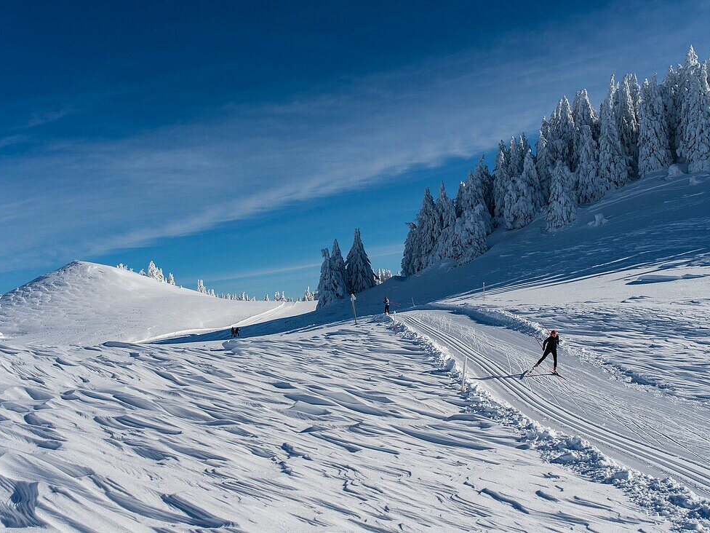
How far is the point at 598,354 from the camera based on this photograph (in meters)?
15.0

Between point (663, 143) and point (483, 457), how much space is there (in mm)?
65884

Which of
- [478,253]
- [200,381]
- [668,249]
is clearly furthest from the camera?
[478,253]

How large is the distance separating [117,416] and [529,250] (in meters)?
52.7

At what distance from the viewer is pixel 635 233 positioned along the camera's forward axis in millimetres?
44034

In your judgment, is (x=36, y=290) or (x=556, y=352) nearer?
(x=556, y=352)

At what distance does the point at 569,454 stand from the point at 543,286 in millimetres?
29514

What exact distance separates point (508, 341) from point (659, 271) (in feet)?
64.8

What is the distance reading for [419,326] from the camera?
76.9ft

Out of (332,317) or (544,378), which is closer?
(544,378)

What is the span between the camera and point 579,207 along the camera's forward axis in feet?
200

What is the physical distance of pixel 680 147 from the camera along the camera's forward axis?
55.0m

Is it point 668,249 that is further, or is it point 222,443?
point 668,249

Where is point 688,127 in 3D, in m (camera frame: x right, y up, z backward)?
(42.29, 17.64, -52.33)

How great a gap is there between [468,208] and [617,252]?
3077 cm

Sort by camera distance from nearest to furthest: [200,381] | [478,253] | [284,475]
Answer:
[284,475], [200,381], [478,253]

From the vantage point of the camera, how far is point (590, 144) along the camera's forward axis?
61.3m

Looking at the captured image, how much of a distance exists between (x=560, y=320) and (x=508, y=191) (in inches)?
1912

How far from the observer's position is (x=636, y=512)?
246 inches

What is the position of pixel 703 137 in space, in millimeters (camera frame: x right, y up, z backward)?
(42916, 15775, -50759)

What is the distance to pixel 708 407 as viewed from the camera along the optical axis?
33.2ft

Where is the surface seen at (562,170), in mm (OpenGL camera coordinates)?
(29799, 13800, -59351)

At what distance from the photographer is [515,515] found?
6024mm
